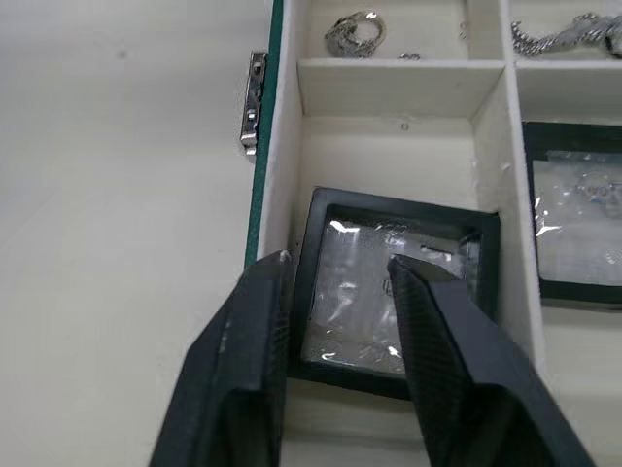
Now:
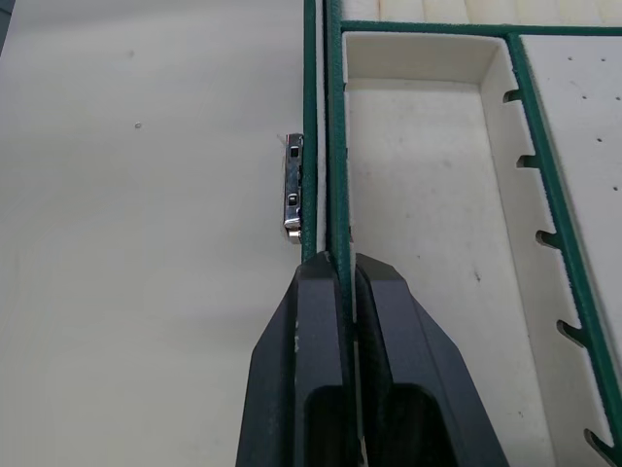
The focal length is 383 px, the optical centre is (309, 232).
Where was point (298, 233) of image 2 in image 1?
[254, 151]
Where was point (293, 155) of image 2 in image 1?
[256, 72]
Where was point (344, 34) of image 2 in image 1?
moved
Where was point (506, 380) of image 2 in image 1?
hidden
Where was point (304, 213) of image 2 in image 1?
[258, 128]
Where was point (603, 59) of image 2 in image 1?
out of view
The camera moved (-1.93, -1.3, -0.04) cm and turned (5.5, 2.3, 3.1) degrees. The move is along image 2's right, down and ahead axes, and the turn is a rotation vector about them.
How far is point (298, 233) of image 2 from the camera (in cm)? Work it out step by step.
In image 1: (254, 151)
Lens distortion: small
Corrected for the turn = (254, 151) rotated by (-5.5, -2.3, -3.1) degrees = (236, 192)
Disparity in x = 236 − 298 = -62 px
Pixels from centre = 236 − 309 = -73 px
Depth = (focal length × move right − pixels from centre × move ahead) ÷ disparity = (383 × (-1.93) − (-73) × (-0.04)) ÷ (-62) = (-739.19 − 2.92) ÷ (-62) = -742.11 ÷ (-62) = 12.0 cm
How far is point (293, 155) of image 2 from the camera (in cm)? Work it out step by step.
In image 1: (256, 72)
Lens distortion: small
Corrected for the turn = (256, 72) rotated by (-5.5, -2.3, -3.1) degrees = (235, 116)
Disparity in x = 235 − 293 = -58 px
Pixels from centre = 235 − 309 = -74 px
Depth = (focal length × move right − pixels from centre × move ahead) ÷ disparity = (383 × (-1.93) − (-74) × (-0.04)) ÷ (-58) = (-739.19 − 2.96) ÷ (-58) = -742.15 ÷ (-58) = 12.8 cm
